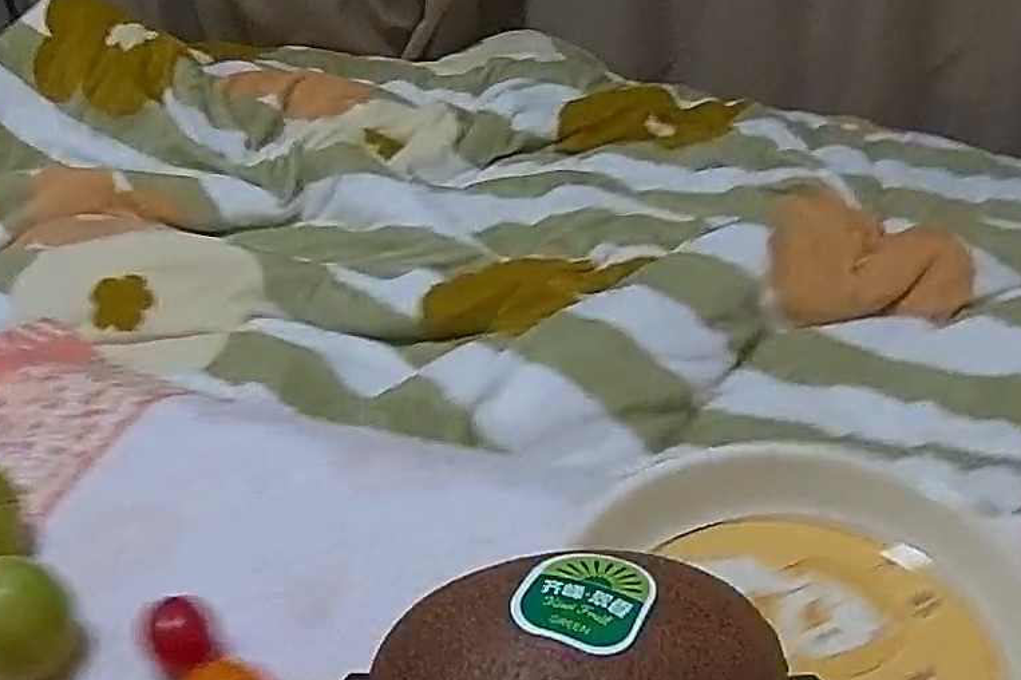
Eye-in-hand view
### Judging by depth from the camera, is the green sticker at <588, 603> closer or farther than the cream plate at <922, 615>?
closer

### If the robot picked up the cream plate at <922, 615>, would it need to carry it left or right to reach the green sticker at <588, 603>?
left

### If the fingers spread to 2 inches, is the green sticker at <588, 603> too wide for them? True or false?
false

